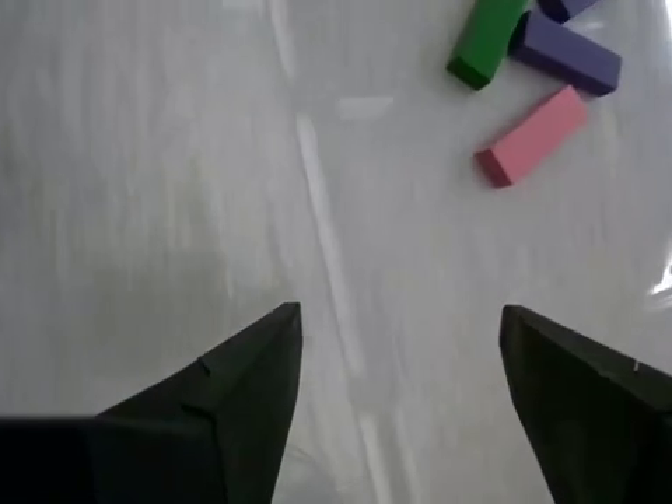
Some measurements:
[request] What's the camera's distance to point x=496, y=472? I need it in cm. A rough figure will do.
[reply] 25 centimeters
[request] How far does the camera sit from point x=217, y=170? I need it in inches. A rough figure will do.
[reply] 9 inches
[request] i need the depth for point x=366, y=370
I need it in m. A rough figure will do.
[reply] 0.23 meters
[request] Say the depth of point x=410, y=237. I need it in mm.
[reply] 245 millimeters
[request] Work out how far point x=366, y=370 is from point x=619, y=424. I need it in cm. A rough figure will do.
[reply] 17 centimeters
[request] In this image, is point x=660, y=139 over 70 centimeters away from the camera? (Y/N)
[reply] N
